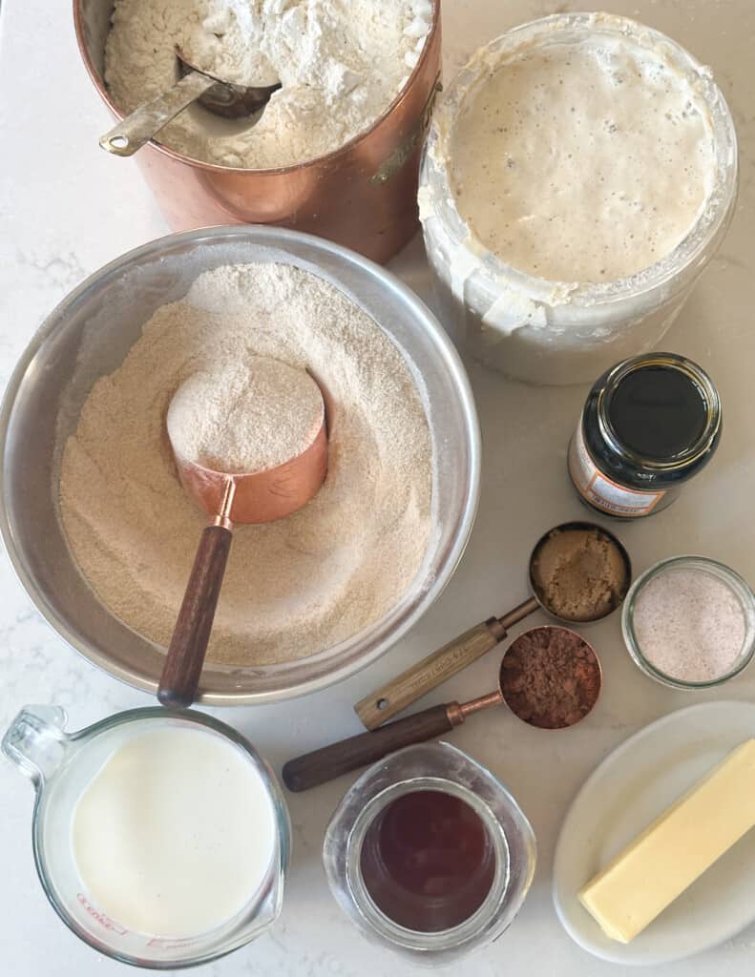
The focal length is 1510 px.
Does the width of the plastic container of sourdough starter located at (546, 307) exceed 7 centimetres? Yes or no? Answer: Yes
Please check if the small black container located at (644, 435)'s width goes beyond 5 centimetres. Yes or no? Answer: Yes
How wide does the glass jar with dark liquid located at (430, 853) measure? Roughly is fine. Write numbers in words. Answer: Ten centimetres
